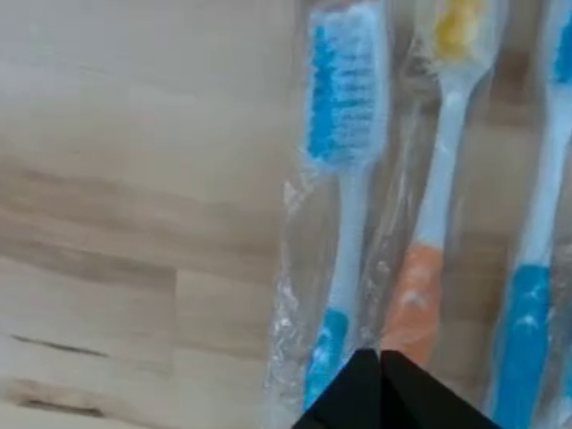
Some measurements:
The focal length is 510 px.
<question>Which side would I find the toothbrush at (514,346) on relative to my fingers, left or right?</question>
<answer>The answer is right.</answer>
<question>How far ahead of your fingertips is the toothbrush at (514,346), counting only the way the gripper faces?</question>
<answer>That'd be 1.2 cm.</answer>
